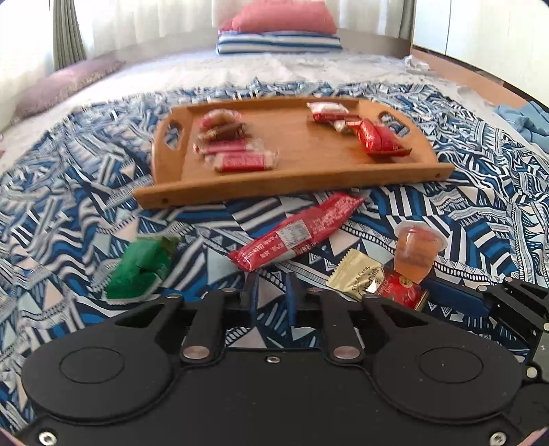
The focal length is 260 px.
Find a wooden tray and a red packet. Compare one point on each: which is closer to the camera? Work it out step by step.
Wooden tray: at (317, 158), depth ≈ 29.9 cm
Red packet: at (300, 233), depth ≈ 19.6 cm
Compare the depths: 19.6 < 29.9
Closer: red packet
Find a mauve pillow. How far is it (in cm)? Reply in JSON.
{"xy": [264, 16], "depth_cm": 100.3}
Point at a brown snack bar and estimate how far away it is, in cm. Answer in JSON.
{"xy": [359, 276], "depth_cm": 17.1}
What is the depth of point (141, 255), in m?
0.17
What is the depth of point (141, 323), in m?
0.07
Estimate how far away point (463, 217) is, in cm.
23.0
